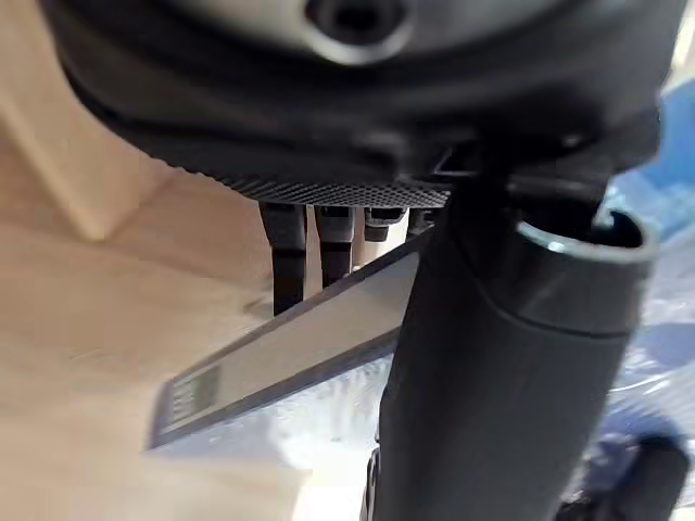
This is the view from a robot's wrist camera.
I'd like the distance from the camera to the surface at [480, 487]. 2.2 inches
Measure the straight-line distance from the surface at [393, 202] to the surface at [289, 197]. 1.0 inches
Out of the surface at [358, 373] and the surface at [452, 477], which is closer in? The surface at [452, 477]
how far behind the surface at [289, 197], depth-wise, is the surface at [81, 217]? 14.3 inches
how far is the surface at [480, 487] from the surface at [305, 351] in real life 2.4 inches
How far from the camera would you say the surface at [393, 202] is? 3.0 inches
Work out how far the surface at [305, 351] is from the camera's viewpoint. 4.0 inches
